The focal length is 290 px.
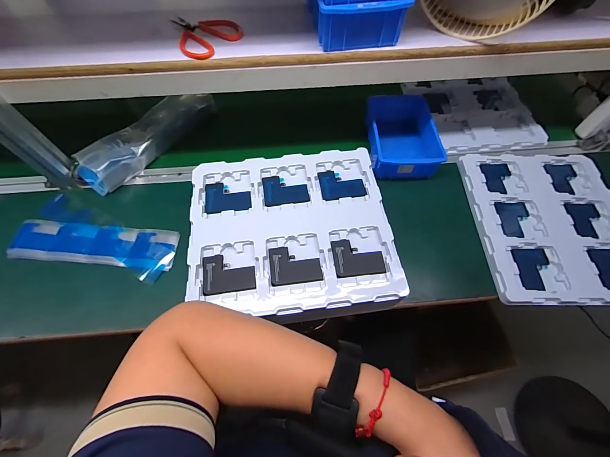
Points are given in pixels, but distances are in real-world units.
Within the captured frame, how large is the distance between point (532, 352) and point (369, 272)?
1.089 m

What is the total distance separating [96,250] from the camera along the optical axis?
52.2 centimetres

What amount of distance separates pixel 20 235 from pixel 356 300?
619mm

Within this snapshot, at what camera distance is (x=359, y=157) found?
520mm

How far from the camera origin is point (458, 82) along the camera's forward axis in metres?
0.745

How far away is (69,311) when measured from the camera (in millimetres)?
487

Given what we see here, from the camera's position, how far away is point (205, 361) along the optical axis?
9.35 inches

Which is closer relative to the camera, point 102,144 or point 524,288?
point 524,288

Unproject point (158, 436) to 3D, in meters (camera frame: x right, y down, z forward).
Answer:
(-0.097, 0.137, 0.188)

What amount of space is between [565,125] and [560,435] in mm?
921

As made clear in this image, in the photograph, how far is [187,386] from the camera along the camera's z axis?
226 mm

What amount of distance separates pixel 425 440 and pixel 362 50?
0.485 meters

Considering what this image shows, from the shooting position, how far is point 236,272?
430 millimetres

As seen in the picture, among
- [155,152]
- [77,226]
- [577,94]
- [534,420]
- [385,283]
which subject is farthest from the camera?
[534,420]

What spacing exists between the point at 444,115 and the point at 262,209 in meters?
0.523

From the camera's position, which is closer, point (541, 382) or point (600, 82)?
point (600, 82)

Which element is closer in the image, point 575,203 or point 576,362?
point 575,203

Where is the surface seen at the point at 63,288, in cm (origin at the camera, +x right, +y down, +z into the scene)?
(-42.9, 10.6, 50.7)

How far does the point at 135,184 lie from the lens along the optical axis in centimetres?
61.3

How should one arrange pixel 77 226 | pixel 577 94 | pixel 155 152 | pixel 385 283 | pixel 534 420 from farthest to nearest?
pixel 534 420
pixel 577 94
pixel 155 152
pixel 77 226
pixel 385 283

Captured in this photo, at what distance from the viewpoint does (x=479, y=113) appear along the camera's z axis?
685 mm

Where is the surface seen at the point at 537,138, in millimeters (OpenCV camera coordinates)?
(529, -204, 650)

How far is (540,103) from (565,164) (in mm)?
322
